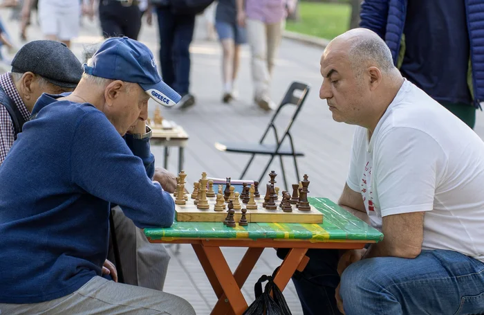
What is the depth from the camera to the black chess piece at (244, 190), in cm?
595.1
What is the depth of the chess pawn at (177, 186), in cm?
570.7
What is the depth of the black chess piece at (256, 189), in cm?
605.6
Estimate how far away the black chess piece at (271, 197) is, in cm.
562.1
